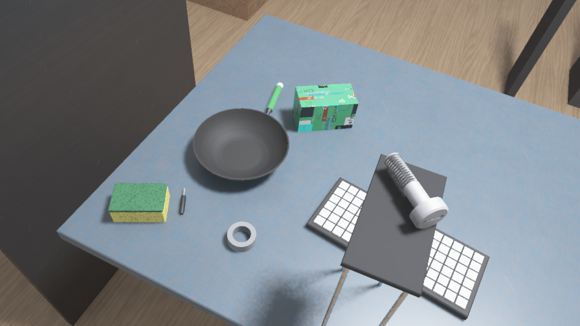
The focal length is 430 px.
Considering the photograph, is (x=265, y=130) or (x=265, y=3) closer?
(x=265, y=130)

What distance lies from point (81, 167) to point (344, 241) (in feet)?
2.572

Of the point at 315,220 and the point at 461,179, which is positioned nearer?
the point at 315,220

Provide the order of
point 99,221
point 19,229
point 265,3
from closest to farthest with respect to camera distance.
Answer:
point 99,221
point 19,229
point 265,3

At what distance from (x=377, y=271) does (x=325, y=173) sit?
448 millimetres

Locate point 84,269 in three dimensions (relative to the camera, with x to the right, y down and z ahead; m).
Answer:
(-0.649, 0.337, 1.359)

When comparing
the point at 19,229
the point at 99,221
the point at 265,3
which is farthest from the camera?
the point at 265,3

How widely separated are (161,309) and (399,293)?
3.388ft

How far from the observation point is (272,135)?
88.8 centimetres

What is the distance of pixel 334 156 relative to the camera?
2.927 ft

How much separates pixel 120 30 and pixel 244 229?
668 millimetres

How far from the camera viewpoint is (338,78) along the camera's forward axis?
1052mm

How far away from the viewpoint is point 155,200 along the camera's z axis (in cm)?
74.3

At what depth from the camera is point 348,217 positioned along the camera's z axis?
2.559 feet

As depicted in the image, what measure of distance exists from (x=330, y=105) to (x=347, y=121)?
6.7cm

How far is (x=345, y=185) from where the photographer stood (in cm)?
82.4

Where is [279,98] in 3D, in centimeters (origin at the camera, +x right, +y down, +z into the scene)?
(-2.5, -14.8, 99.0)

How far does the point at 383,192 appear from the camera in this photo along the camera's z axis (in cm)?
48.5

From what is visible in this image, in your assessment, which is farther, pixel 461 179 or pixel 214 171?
pixel 461 179

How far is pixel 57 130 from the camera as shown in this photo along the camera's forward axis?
1030 mm

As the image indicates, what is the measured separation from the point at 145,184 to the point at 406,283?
51.2 cm

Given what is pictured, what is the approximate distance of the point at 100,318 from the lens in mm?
1448

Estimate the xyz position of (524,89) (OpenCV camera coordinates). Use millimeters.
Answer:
(1317, -412, 2414)
